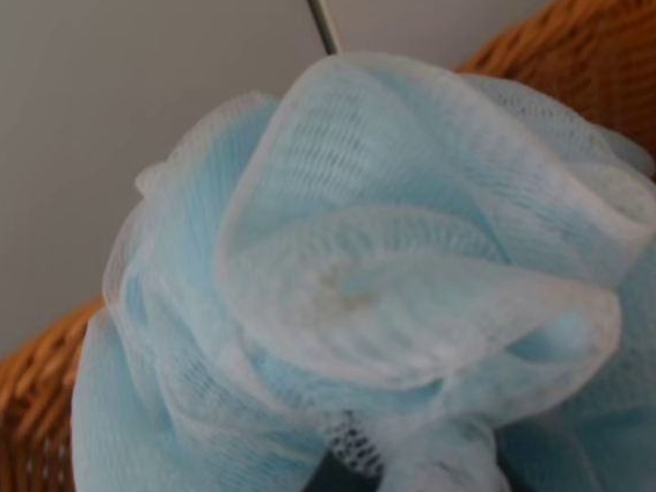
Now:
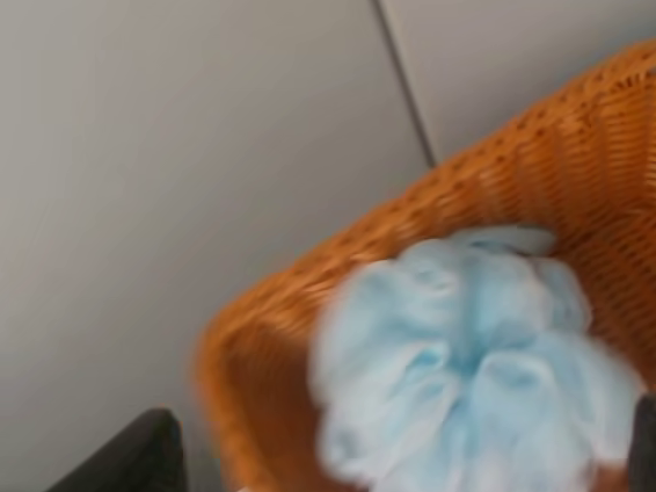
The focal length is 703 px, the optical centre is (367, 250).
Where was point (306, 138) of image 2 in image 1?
[190, 105]
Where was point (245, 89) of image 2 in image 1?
[85, 23]
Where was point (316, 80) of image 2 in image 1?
[198, 17]
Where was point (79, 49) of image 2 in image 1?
out of view
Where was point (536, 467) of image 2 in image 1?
out of view
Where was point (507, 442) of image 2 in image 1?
out of view
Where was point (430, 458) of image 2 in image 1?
out of view
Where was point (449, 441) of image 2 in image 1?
out of view
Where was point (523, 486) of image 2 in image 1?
out of view
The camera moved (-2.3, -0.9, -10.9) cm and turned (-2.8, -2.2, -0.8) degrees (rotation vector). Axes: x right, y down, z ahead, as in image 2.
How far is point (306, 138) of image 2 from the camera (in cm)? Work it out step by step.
Same point in image 1: (190, 105)
Lens distortion: small
Without the rotation = (190, 105) rotated by (2.8, 2.2, 0.8) degrees = (219, 68)
Shift in x = 219 − 306 = -87 px
Pixels from centre = 219 − 367 = -148 px
Depth = (focal length × move right − pixels from centre × move ahead) / shift = (703 × (-2.3) − (-148) × (-10.9)) / (-87) = (-1616.9 − 1613.2) / (-87) = -3230.1 / (-87) = 37.1 cm
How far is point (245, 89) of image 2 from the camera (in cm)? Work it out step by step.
Same point in image 1: (85, 23)
Lens distortion: small
Without the rotation = (85, 23) rotated by (2.8, 2.2, 0.8) degrees = (115, -16)
Shift in x = 115 − 245 = -130 px
Pixels from centre = 115 − 367 = -252 px
Depth = (focal length × move right − pixels from centre × move ahead) / shift = (703 × (-2.3) − (-252) × (-10.9)) / (-130) = (-1616.9 − 2746.8) / (-130) = -4363.7 / (-130) = 33.6 cm
